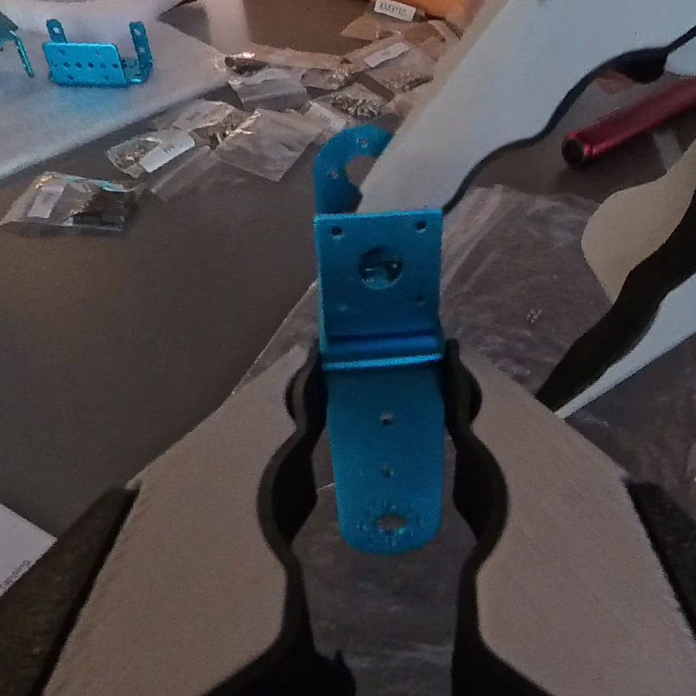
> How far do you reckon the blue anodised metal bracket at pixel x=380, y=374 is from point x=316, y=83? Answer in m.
About 0.341 metres apart.
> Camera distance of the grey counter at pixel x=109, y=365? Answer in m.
That's 0.272 metres.
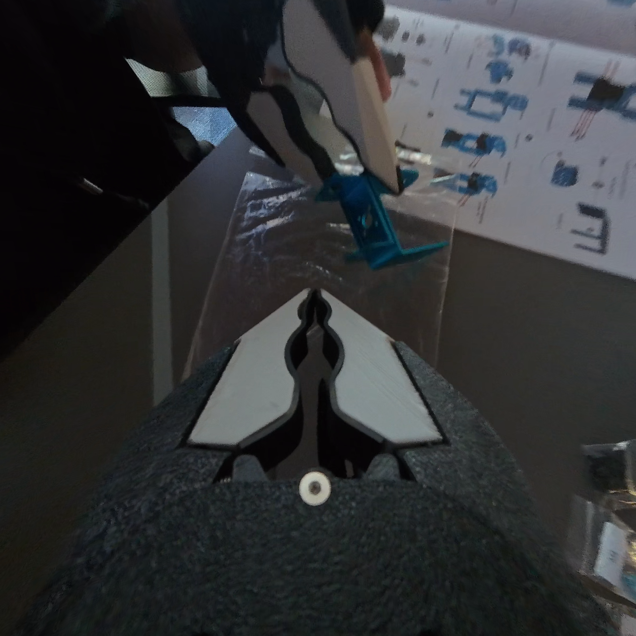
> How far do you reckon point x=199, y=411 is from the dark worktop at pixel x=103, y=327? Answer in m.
About 0.182 metres apart.
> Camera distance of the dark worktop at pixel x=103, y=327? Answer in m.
That's 0.199 metres.
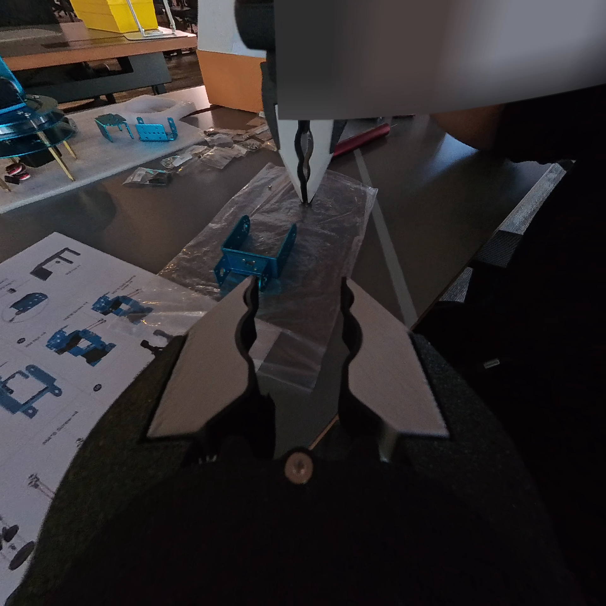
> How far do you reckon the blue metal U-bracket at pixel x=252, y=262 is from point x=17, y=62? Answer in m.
About 1.218 metres apart.
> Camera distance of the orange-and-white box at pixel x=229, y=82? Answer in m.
That's 0.500 metres.
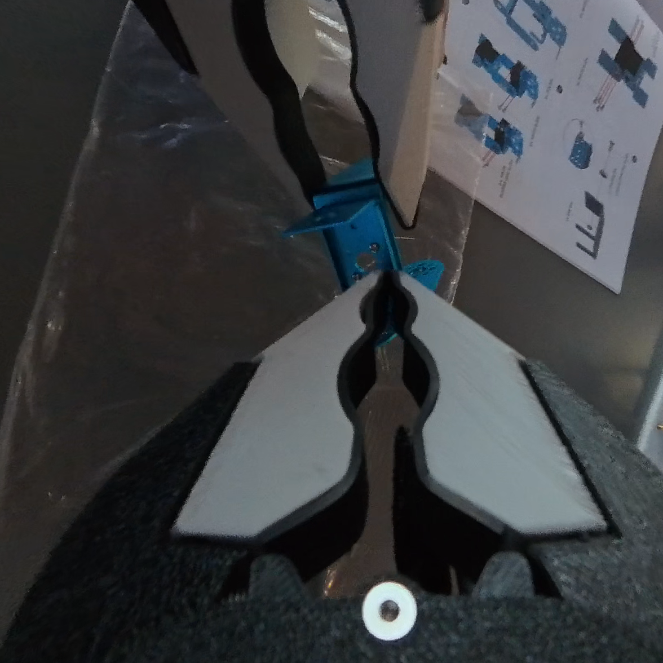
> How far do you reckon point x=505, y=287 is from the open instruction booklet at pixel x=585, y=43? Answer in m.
About 0.181 metres apart.
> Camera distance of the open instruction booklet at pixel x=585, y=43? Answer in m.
That's 0.277 metres.
